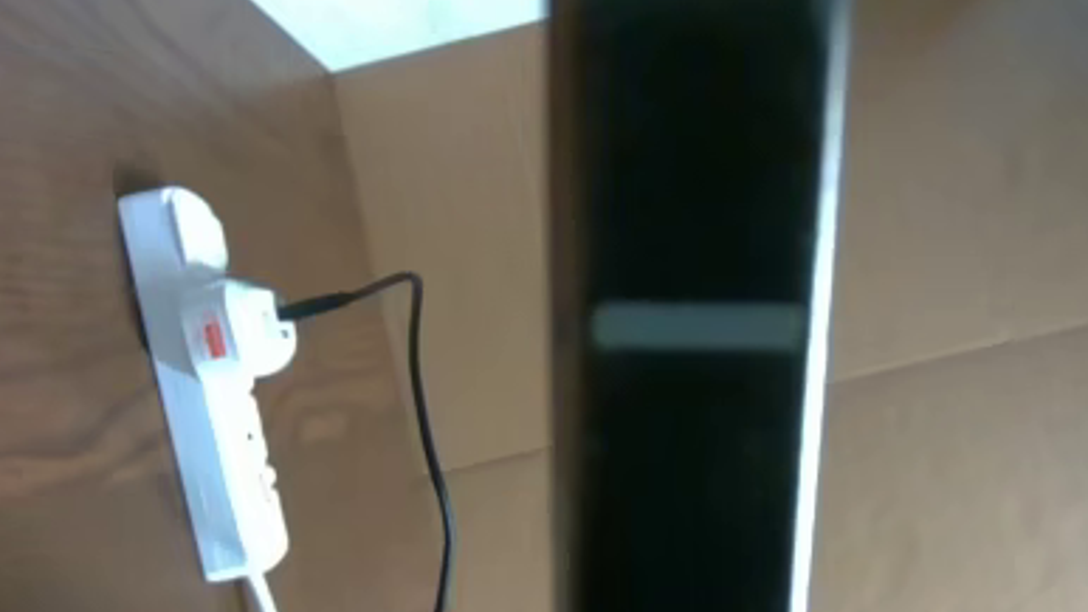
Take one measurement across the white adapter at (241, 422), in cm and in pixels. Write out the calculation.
True size ≈ 20.6 cm
Endpoints: (185, 190), (276, 562)
Size in the image = √((276 - 185)² + (562 - 190)²) = 383 px
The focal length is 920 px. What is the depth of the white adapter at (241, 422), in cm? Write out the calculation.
Distance = focal length × true size / size in the image = 920 × 20.6 / 383 = 49.5 cm
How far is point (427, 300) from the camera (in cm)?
91.1
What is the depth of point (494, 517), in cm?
91.2
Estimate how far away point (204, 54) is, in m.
0.620
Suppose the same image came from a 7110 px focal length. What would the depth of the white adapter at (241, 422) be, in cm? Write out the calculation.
Distance = focal length × true size / size in the image = 7110 × 20.6 / 383 = 382.4 cm
